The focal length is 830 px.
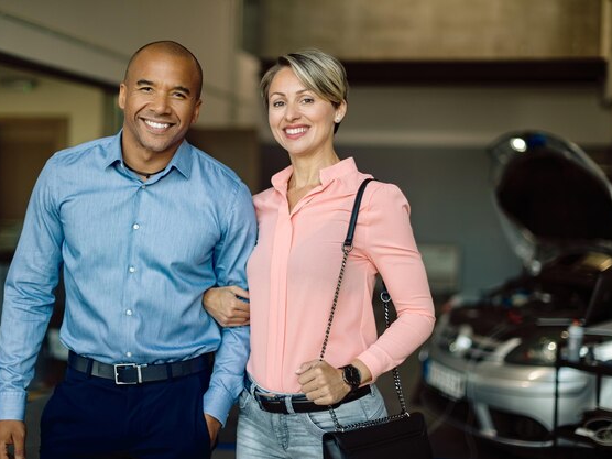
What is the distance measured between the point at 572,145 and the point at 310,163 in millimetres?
2443

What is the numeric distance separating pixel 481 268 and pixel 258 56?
391cm

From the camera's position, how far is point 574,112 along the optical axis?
1031cm

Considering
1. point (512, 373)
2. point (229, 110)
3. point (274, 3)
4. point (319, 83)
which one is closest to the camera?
point (319, 83)

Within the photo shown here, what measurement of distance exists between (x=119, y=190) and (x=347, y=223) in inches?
20.4

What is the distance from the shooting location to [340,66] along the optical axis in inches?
67.1

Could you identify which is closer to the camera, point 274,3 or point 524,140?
point 524,140

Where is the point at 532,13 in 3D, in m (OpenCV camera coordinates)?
(2.56, -2.44, 9.39)

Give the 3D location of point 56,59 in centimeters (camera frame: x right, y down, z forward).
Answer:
(-139, -94, 459)

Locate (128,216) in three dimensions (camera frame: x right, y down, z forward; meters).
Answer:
(-0.38, -0.03, 1.79)

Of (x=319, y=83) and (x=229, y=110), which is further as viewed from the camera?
(x=229, y=110)

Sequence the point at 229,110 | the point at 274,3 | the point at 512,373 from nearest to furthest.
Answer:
the point at 512,373 → the point at 229,110 → the point at 274,3

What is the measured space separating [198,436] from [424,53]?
836 cm

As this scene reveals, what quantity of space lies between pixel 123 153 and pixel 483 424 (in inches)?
109

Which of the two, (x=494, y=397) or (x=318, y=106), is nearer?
(x=318, y=106)

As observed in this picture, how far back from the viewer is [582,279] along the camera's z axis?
472 centimetres

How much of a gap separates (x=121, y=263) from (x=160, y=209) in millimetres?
143

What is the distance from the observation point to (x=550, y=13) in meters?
9.33

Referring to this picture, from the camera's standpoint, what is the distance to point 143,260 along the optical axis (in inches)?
70.0

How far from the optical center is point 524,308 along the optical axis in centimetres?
472

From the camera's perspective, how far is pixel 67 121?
19.6 feet

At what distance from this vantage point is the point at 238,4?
319 inches

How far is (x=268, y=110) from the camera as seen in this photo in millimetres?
1767
